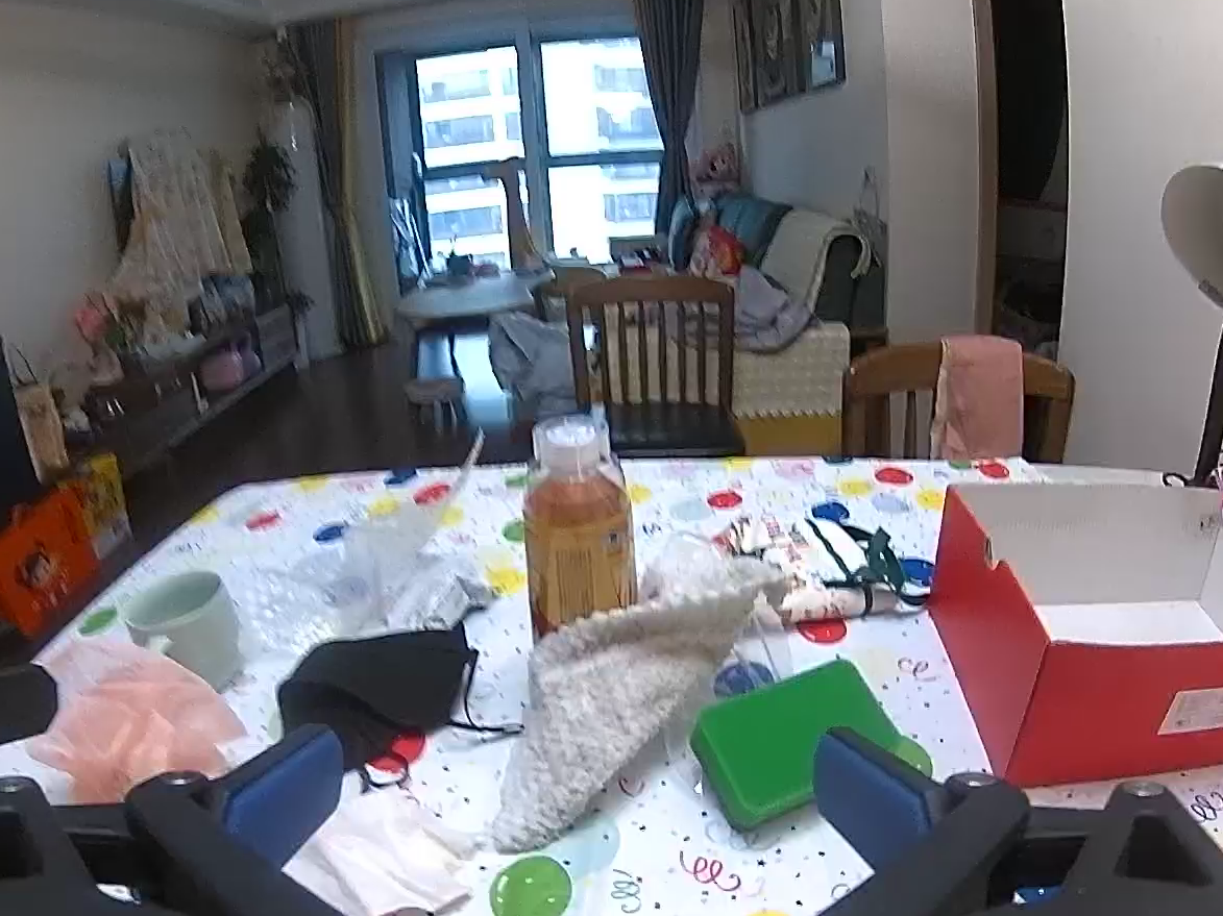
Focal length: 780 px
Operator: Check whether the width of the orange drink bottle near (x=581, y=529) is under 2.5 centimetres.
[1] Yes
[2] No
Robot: [2] No
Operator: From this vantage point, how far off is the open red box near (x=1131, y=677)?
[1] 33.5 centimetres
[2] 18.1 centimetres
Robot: [1] 33.5 centimetres
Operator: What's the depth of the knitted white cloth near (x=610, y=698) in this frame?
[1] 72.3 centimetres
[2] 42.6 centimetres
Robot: [2] 42.6 centimetres
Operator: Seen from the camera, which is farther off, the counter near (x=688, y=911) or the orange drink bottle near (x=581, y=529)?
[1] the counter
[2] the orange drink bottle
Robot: [2] the orange drink bottle
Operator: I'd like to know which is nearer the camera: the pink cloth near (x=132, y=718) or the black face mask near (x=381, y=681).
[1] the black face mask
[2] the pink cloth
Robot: [2] the pink cloth
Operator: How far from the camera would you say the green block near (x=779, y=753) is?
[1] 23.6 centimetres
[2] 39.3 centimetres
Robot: [2] 39.3 centimetres
